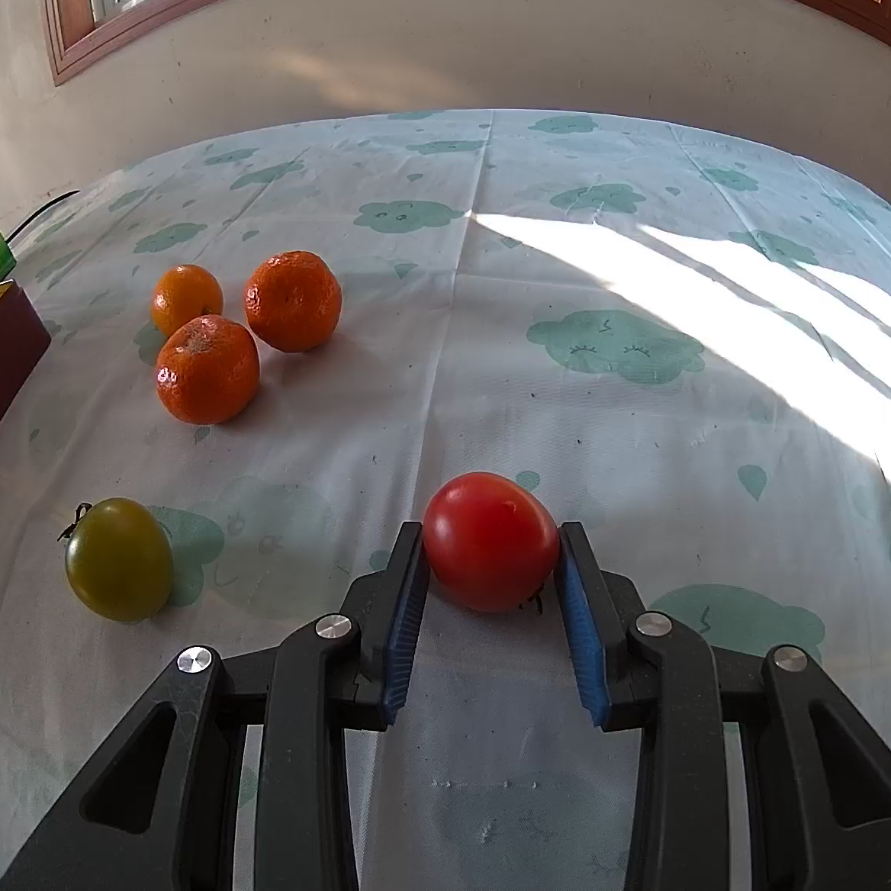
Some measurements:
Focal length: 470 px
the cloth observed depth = 19.0 cm
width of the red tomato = 3.3 cm
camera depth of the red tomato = 10.0 cm
